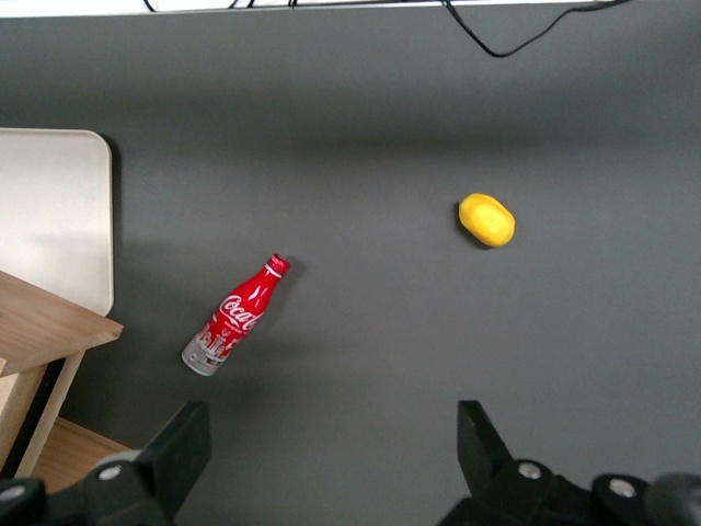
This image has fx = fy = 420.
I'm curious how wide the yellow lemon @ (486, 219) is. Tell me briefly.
I'd estimate 5.7cm.
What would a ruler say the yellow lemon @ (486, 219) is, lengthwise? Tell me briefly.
8.3cm.
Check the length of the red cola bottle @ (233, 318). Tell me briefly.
around 19.2cm
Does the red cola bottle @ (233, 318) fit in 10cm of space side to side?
Yep.
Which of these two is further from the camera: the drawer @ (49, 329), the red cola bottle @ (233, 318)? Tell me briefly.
Probably the red cola bottle.
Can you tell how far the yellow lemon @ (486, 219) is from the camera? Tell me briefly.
Maybe 55.1cm.
